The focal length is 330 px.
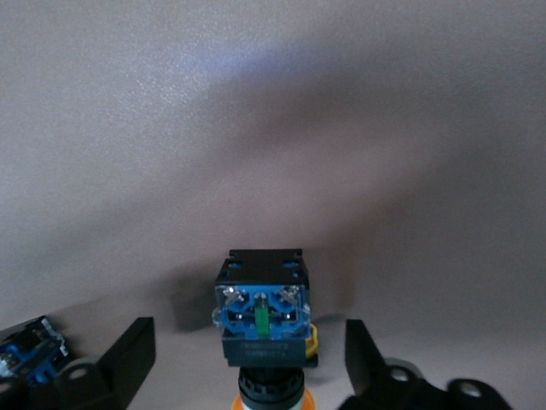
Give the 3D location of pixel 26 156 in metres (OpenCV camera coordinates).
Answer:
(-0.104, -0.021, 0.136)

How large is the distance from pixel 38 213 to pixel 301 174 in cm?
11.7

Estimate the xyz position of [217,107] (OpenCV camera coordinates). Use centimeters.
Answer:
(-2.2, -3.7, 12.3)

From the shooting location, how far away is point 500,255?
137mm

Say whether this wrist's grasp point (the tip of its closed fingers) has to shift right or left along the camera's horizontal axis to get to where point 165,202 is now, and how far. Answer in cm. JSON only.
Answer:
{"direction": "left", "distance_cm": 3.5}

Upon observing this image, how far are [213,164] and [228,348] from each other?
71 mm

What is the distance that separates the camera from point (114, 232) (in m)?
0.145

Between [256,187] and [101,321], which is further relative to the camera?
[101,321]

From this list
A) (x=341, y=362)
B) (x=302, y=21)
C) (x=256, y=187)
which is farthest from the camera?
(x=341, y=362)

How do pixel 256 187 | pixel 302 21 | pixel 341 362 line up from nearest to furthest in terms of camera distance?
pixel 302 21 → pixel 256 187 → pixel 341 362

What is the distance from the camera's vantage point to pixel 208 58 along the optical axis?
0.385 ft

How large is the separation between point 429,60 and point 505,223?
72 millimetres

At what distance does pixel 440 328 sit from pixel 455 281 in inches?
0.99

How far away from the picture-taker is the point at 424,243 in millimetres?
137

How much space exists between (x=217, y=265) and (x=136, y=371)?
5.2 centimetres

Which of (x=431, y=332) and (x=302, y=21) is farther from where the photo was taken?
(x=431, y=332)

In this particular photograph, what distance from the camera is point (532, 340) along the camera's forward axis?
5.89 inches

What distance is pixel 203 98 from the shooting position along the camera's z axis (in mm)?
122

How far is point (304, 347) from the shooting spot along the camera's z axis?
0.407 ft

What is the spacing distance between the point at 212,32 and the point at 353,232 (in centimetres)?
9.3

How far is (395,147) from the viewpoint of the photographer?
12.5 centimetres

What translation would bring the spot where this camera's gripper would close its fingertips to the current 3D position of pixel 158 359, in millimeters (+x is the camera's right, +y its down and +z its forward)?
(-49, 19, 5)

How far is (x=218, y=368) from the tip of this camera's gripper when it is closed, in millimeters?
30

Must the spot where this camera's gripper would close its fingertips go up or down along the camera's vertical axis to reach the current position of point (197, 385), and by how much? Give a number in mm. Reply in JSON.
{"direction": "down", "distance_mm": 35}

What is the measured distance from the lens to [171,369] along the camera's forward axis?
6.71 inches

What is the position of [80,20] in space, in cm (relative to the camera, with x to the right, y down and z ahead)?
(-6.9, -6.6, 11.7)
